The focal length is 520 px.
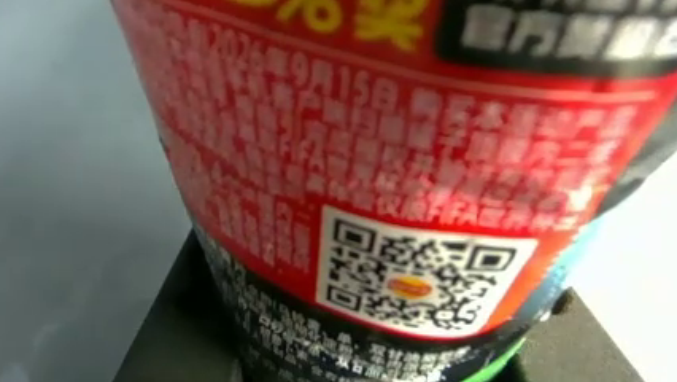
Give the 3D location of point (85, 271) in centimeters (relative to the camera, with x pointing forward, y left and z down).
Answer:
(19.9, 9.9, 3.1)

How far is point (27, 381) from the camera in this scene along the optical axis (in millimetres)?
175

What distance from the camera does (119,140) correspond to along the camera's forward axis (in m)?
0.24

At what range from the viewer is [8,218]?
0.674ft

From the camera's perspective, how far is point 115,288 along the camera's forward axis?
19.8 cm

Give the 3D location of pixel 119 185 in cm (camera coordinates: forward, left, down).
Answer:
(22.4, 9.5, -0.2)

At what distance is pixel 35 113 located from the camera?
0.773 feet

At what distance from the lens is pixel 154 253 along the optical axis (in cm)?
20.9

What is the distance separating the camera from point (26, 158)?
222mm

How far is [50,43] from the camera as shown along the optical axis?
0.853 feet

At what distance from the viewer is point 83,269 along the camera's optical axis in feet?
0.66

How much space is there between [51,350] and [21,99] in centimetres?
12.5

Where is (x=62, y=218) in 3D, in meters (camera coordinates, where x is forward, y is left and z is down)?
(0.210, 0.114, 0.012)
